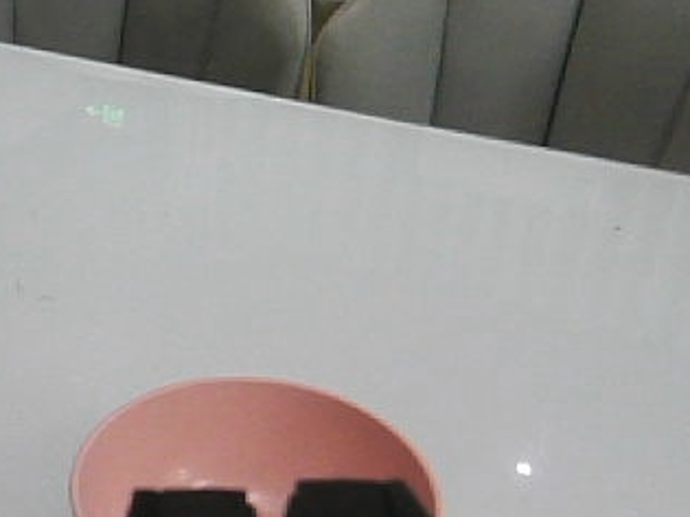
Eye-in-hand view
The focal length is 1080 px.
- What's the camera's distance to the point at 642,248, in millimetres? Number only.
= 750
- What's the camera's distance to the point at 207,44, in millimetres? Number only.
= 1200
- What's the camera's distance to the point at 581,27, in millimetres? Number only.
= 1153
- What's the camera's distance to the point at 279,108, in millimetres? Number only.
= 909
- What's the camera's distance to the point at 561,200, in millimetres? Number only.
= 806
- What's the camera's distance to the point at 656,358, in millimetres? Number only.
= 625
